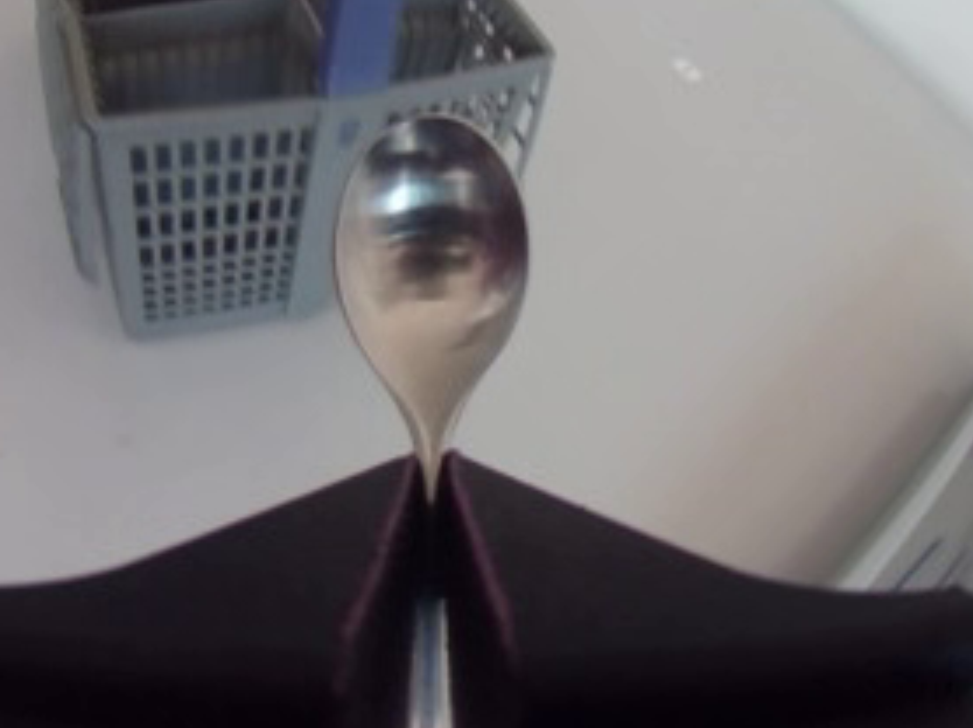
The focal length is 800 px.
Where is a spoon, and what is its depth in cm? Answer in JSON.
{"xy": [428, 236], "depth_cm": 10.4}
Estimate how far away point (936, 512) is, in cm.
32.6
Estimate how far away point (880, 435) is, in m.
0.349
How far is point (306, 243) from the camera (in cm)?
26.9
